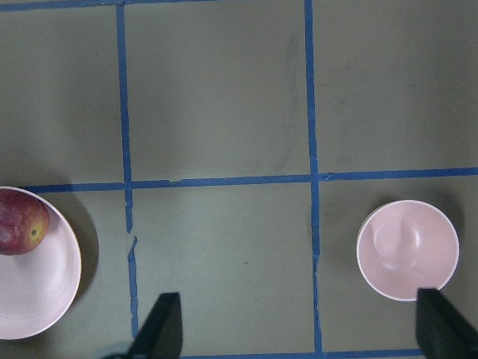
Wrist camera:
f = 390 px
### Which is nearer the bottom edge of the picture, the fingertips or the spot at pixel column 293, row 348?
The spot at pixel column 293, row 348 is closer to the bottom edge than the fingertips.

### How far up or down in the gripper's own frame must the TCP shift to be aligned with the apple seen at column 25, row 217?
Move the gripper 0.038 m down.

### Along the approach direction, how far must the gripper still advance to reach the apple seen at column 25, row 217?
Estimated 0.280 m.

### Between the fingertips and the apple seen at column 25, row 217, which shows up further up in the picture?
The apple seen at column 25, row 217 is further up in the picture.

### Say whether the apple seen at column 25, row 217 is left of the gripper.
yep

